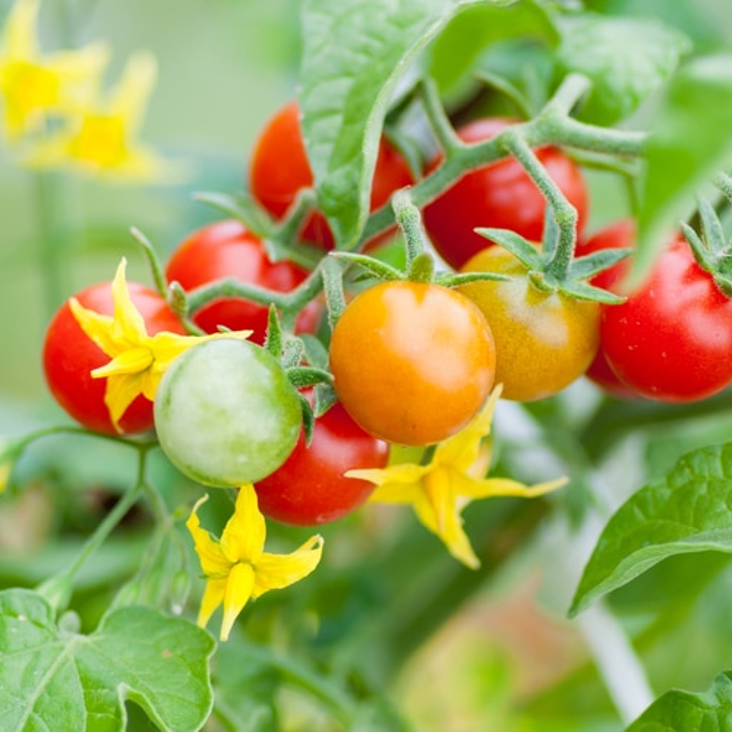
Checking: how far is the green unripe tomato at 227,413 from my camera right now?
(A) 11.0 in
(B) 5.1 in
A
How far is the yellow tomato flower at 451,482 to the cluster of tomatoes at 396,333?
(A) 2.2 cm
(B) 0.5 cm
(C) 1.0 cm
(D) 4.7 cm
D
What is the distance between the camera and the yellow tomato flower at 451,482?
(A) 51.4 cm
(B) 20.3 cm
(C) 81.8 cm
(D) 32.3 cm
D
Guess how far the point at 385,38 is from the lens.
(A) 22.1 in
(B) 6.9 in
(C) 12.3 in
C
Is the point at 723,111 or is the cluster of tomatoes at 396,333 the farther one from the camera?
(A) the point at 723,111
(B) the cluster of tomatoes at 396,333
B
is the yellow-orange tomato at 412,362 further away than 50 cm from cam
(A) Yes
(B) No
B
